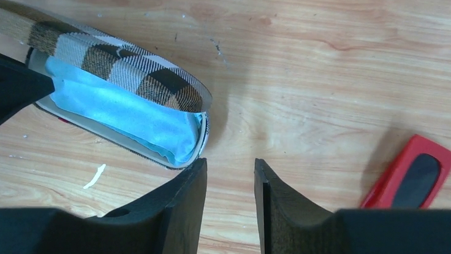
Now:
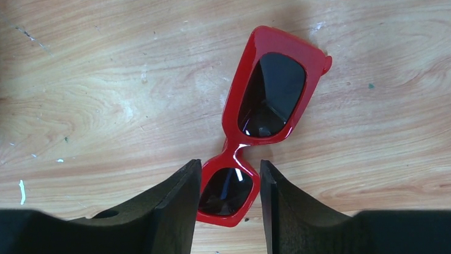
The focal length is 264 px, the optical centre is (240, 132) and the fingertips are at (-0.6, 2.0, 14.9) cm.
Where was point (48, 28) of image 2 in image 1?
[241, 52]
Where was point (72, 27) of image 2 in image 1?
[264, 61]
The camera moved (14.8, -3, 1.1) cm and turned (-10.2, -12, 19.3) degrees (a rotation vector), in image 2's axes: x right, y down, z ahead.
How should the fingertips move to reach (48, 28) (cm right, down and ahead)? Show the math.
Same point in image 1: (241, 52)
Lens distortion: small
With the camera's turn undone = (241, 52) rotated by (10.2, 12, -19.3) degrees = (261, -9)
Shift in x = 261 - 48 = 213 px
Pixels from centre = 261 - 240 = 21 px
Depth = (focal length * move right - pixels from centre * move ahead) / shift = (264 * 14.8 - 21 * 1.1) / 213 = (3907.2 - 23.1) / 213 = 3884.1 / 213 = 18.2 cm
Right of the camera ≈ -13.4 cm
Down from the camera ≈ -7.3 cm
Offset = (right, down, depth) - fingertips = (-13.4, -7.3, 18.2) - (-0.6, 2.0, 14.9) = (-12.8, -9.3, 3.3) cm
Between the fingers? no
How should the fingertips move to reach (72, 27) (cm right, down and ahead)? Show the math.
Same point in image 1: (264, 61)
Lens distortion: small
With the camera's turn undone = (264, 61) rotated by (10.2, 12, -19.3) degrees = (288, -10)
Shift in x = 288 - 72 = 216 px
Pixels from centre = 288 - 240 = 48 px
Depth = (focal length * move right - pixels from centre * move ahead) / shift = (264 * 14.8 - 48 * 1.1) / 216 = (3907.2 - 52.8) / 216 = 3854.4 / 216 = 17.8 cm
Right of the camera = (x - centre x) * depth / focal length = (72 - 240) * 17.8 / 264 = -11.3 cm
Down from the camera = (y - centre y) * depth / focal length = (27 - 132) * 17.8 / 264 = -7.1 cm
Offset = (right, down, depth) - fingertips = (-11.3, -7.1, 17.8) - (-0.6, 2.0, 14.9) = (-10.7, -9.1, 2.9) cm
Between the fingers? no
